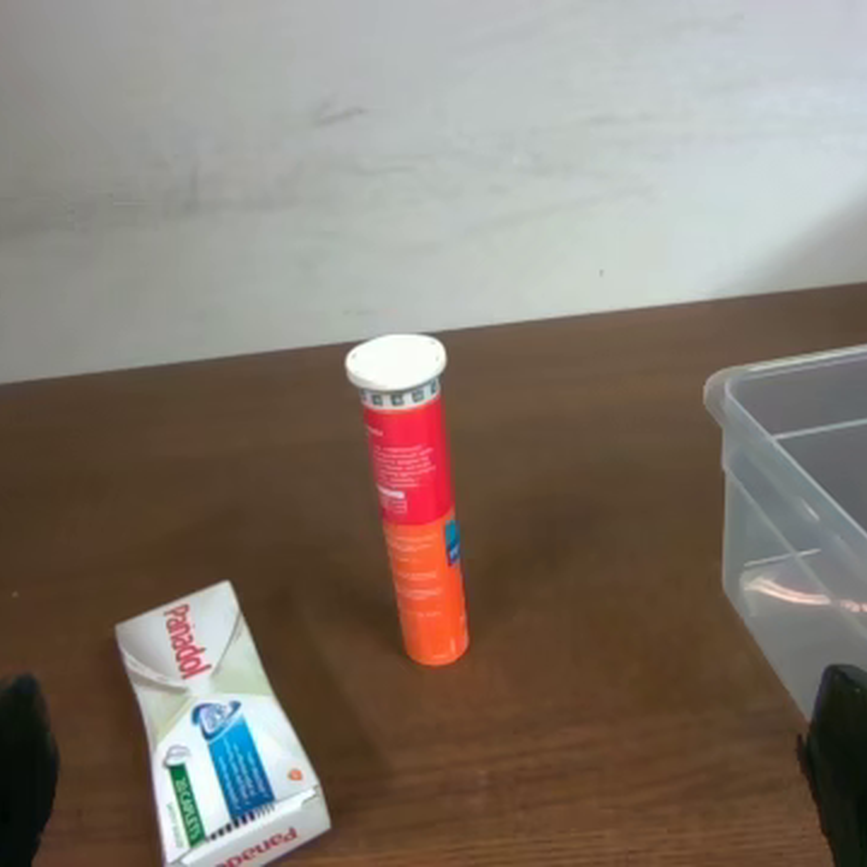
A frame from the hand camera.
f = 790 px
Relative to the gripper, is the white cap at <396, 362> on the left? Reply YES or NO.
YES
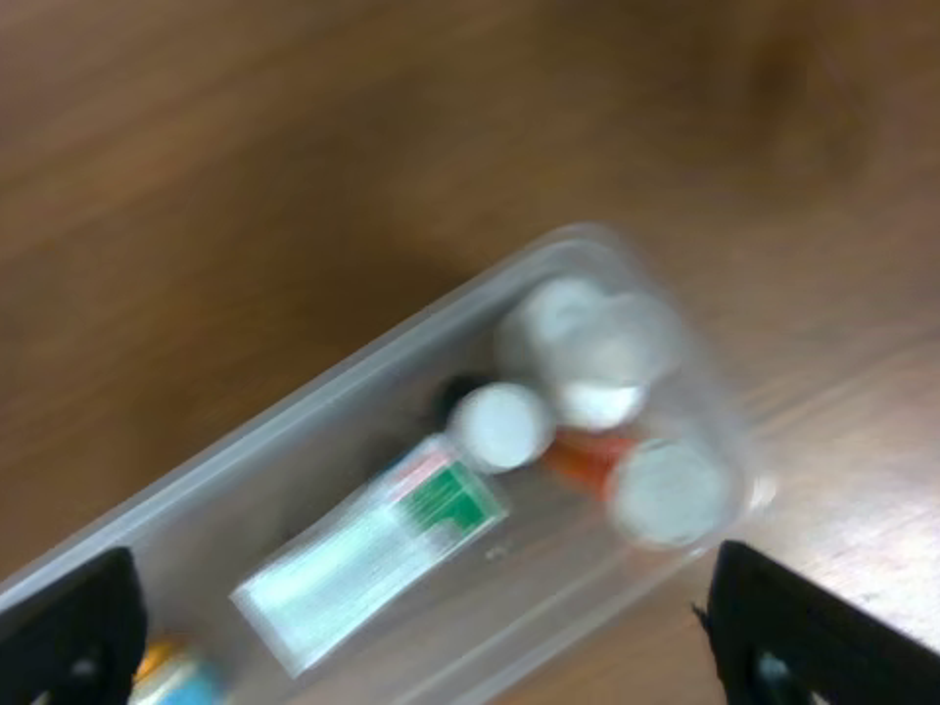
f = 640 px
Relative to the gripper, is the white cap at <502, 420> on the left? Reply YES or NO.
NO
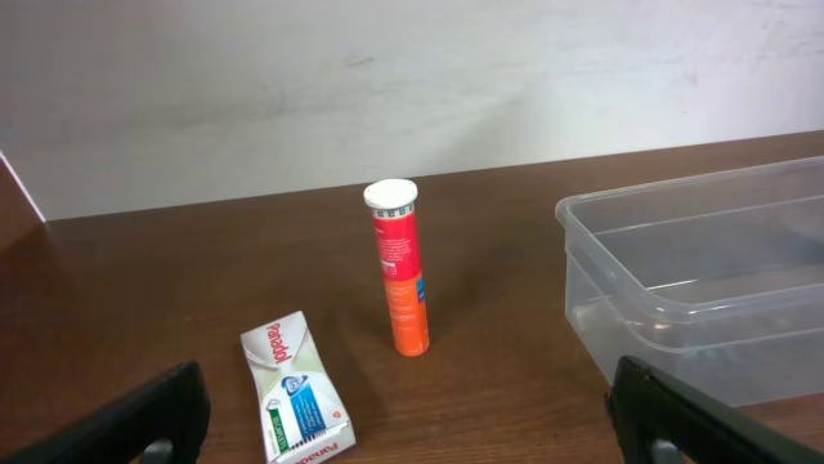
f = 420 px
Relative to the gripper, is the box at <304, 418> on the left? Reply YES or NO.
YES
